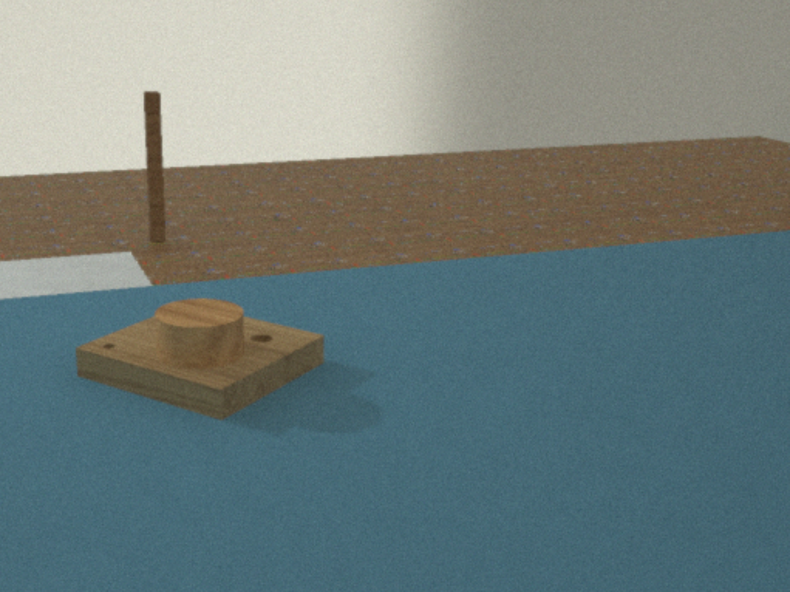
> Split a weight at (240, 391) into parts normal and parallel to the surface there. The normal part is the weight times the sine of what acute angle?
0°.
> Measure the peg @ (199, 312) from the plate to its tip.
26mm.
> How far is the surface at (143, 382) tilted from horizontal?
90°.
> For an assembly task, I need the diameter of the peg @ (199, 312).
54mm.
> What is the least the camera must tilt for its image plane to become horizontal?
72°.
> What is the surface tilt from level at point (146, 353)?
0°.
